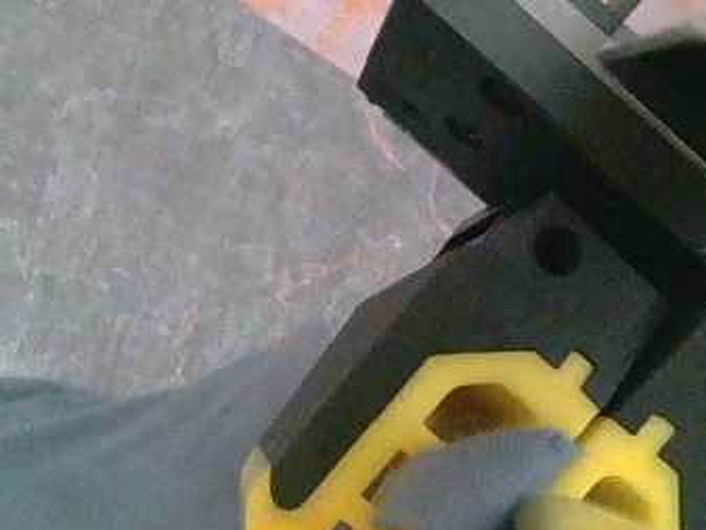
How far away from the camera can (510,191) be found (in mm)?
118

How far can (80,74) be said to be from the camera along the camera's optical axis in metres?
0.562

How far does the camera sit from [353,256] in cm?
58.4

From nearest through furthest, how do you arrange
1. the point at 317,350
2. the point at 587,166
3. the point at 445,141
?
the point at 587,166 < the point at 445,141 < the point at 317,350

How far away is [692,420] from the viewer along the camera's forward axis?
0.316 ft

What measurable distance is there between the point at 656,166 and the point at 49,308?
17.03 inches

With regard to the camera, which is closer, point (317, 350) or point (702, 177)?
point (702, 177)

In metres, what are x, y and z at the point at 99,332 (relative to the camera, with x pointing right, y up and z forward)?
(-0.139, -0.037, 0.482)

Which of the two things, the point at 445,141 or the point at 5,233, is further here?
the point at 5,233

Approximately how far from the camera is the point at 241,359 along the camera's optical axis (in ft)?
1.600

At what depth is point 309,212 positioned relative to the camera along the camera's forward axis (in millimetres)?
586

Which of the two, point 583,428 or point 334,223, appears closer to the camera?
point 583,428

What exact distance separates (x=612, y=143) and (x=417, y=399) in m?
0.038

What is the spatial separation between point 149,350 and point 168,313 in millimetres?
27

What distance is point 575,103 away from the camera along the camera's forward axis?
0.311 ft

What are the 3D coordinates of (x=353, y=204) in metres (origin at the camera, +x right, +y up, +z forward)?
(0.001, 0.045, 0.608)

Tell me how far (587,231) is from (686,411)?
2.5 centimetres

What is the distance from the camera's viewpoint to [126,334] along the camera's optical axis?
0.488 metres

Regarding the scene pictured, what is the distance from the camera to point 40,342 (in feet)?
1.530

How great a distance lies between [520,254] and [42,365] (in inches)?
16.18

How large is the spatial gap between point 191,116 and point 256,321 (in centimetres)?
15.8

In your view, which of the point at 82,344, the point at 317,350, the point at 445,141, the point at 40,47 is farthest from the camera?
the point at 40,47

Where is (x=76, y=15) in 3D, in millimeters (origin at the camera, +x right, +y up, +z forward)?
(-187, 171, 584)
